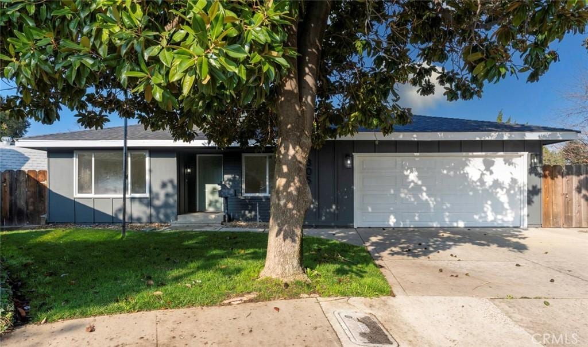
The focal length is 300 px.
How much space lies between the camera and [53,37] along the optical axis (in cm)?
261

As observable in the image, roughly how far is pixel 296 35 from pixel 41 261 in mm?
5238

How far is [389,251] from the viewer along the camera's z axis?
5875 millimetres

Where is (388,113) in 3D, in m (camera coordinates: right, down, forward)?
(1.54, -0.98, 4.95)

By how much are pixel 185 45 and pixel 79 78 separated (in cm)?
116

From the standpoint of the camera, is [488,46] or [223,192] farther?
[223,192]

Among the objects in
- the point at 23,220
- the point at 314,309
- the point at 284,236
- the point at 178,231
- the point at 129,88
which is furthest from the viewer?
the point at 23,220

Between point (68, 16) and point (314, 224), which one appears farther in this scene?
point (314, 224)

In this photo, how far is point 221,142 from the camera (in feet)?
22.5

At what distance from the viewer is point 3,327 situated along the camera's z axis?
9.06ft

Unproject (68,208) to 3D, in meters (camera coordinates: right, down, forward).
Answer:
(-6.84, 1.07, 9.17)

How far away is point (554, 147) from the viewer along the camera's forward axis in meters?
12.5

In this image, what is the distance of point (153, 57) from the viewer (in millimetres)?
2551

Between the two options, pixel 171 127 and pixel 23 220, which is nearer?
pixel 171 127

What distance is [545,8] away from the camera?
3.10 metres

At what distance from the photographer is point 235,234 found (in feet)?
24.0

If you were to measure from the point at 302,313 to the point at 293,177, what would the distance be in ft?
5.25

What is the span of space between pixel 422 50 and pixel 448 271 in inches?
148

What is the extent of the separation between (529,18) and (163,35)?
3.91 meters

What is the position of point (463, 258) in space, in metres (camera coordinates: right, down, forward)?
(3.01, 1.51, 5.38)

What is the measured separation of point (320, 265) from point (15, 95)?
539 cm

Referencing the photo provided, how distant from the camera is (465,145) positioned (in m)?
8.49

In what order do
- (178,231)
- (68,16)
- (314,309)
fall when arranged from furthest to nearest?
(178,231) → (314,309) → (68,16)
